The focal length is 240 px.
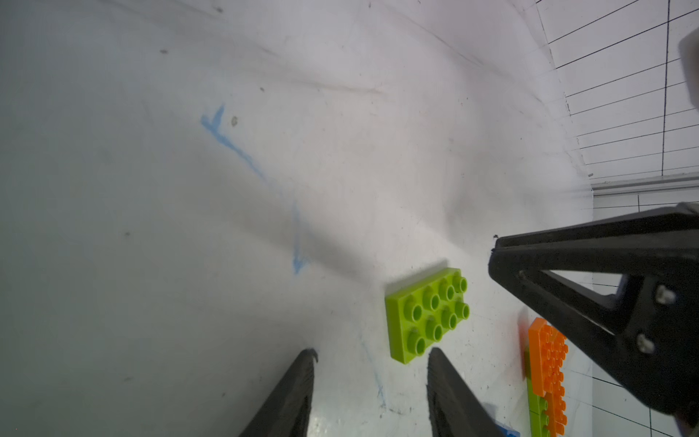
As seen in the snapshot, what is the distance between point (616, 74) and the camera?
17.21 inches

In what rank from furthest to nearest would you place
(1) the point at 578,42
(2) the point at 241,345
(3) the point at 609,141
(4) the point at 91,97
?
(3) the point at 609,141
(1) the point at 578,42
(2) the point at 241,345
(4) the point at 91,97

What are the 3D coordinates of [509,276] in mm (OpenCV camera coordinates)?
(82, 29, 133)

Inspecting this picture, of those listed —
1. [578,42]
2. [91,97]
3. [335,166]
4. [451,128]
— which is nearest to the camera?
[91,97]

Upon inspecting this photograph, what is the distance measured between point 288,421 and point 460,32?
25.5 cm

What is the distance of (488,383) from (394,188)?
0.608ft

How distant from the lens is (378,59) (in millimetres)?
131

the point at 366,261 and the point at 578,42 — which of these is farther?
the point at 578,42

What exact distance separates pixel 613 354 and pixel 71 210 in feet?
0.63

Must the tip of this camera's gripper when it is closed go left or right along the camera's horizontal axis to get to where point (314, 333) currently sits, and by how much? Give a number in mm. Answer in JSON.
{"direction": "left", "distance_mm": 17}

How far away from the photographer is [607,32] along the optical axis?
391mm

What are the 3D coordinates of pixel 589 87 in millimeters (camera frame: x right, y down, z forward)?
(446, -237, 471)

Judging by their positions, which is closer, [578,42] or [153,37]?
[153,37]

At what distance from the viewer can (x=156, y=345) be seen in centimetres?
6.7

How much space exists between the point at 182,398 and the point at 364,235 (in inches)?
3.29

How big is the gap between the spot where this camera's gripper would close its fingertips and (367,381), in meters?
0.03

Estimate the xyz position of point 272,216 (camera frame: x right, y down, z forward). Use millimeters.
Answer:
(-31, -1, 90)

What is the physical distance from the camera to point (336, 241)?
0.356 feet

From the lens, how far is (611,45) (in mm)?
404

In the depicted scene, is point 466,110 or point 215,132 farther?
point 466,110

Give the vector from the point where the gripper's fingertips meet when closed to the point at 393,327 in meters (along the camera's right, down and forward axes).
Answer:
(0.018, 0.002, 0.030)

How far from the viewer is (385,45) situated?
0.444 ft

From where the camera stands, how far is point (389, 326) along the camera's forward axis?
0.417 feet

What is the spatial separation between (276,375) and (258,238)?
47 millimetres

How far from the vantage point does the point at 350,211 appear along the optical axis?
4.51 inches

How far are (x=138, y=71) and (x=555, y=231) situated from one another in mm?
185

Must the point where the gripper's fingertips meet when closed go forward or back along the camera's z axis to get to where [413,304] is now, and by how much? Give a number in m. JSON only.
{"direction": "forward", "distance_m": 0.030}
